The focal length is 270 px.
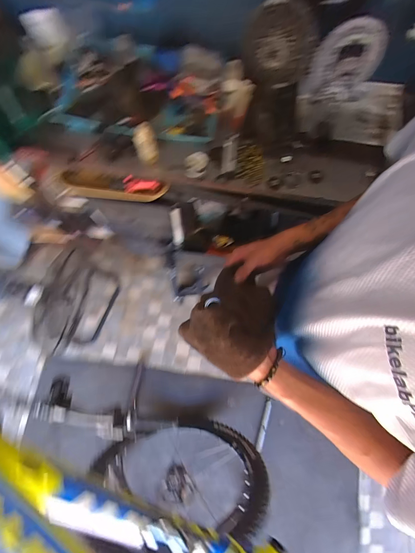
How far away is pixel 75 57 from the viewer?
74.5cm

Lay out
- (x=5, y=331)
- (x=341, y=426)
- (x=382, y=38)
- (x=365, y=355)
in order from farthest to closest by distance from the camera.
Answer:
(x=5, y=331)
(x=382, y=38)
(x=341, y=426)
(x=365, y=355)

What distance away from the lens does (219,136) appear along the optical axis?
2.453 ft

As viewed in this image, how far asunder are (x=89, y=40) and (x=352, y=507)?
2.25m

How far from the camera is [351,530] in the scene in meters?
1.33

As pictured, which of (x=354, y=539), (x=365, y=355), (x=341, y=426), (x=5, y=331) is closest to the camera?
(x=365, y=355)

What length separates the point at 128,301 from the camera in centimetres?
159.8

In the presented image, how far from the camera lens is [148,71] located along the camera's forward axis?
2.480 ft

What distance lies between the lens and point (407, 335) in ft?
0.80

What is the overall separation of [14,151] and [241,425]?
4.747 ft

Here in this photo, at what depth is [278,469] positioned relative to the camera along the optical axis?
4.564 ft

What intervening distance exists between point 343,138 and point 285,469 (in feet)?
5.09

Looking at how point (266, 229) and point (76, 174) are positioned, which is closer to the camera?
point (76, 174)

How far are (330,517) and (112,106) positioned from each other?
2.02 metres

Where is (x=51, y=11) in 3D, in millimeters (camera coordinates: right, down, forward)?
(-428, -728, 731)

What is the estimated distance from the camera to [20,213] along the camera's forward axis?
4.344 feet

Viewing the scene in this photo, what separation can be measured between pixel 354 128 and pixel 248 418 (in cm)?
134.1

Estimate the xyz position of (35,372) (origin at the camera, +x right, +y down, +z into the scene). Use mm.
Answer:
(-959, 534, 1484)

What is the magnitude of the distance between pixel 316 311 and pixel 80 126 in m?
0.79

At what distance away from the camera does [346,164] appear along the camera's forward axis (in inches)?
29.47

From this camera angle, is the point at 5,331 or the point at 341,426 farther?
the point at 5,331

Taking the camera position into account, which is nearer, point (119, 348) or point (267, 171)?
point (267, 171)

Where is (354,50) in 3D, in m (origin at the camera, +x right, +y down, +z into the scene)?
(0.382, -0.587, 0.691)
